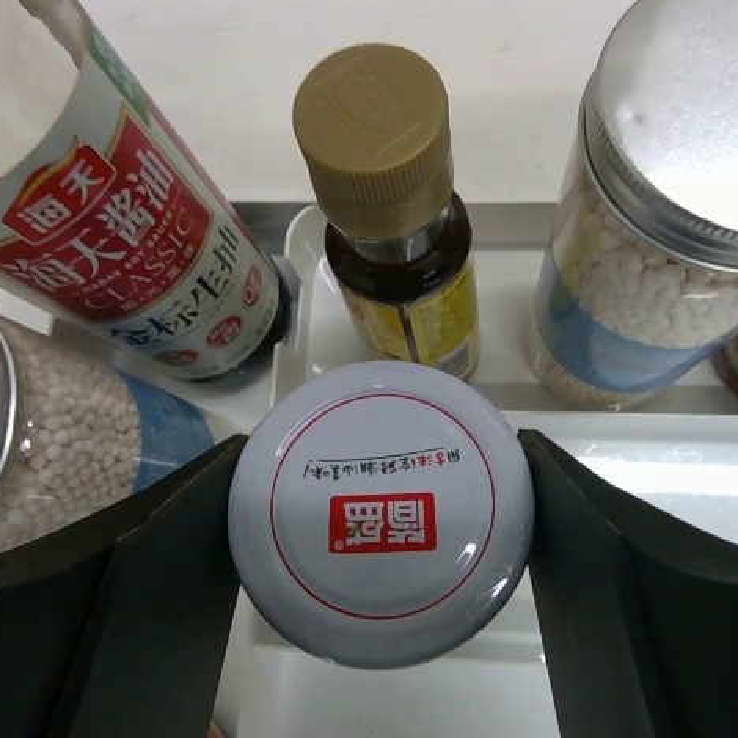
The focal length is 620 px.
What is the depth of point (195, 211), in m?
0.170
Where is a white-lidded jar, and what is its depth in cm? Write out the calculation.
Pixel: (380, 498)
Opposite edges: (381, 361), (381, 668)
Size in pixels = 668 - 361 = 307 px
Real size: about 5.6 cm
Depth = focal length * real size / size in pixels = 620 * 5.6 / 307 = 11.3 cm
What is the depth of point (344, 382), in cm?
12.2
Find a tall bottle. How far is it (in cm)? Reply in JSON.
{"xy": [49, 179], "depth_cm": 12.3}
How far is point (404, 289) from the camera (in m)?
0.149
